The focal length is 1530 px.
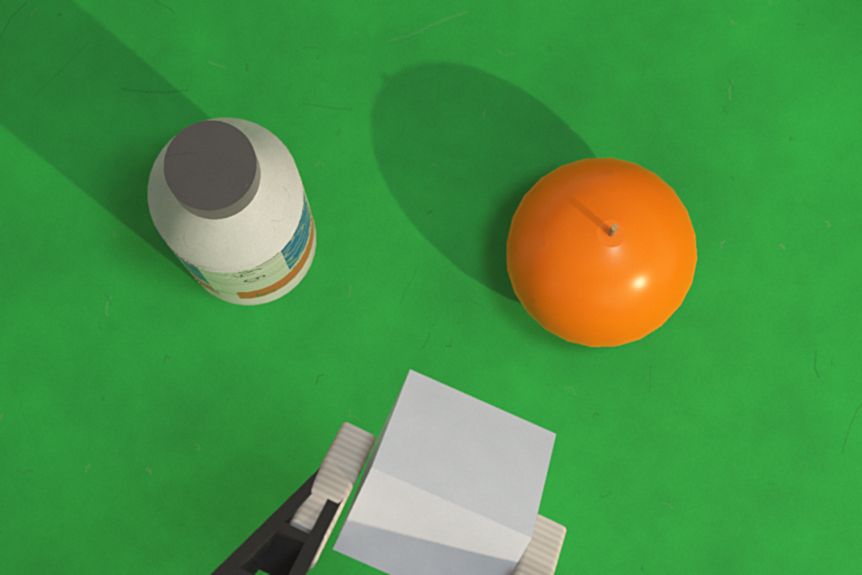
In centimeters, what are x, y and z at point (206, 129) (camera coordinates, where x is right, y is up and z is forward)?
(-7.3, 5.1, 49.3)

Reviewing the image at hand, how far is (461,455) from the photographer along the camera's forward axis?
0.37 metres

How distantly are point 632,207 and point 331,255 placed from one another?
0.418 ft

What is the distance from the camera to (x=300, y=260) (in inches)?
22.62

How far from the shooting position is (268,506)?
1.921 feet

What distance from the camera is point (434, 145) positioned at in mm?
611

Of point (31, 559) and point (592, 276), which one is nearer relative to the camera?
point (592, 276)

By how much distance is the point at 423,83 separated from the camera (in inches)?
24.24

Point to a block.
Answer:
[447, 486]

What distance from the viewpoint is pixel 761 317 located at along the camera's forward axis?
1.967ft

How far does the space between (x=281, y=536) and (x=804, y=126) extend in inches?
13.87

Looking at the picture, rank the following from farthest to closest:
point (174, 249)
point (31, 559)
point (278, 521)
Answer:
point (31, 559) > point (174, 249) > point (278, 521)

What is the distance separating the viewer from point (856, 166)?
0.61 m

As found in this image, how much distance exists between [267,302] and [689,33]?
0.20 m

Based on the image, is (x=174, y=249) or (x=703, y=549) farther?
(x=703, y=549)

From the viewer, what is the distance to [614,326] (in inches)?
21.61

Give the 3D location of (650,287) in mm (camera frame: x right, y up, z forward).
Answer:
(78, 0, 542)

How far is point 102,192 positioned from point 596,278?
20.4cm
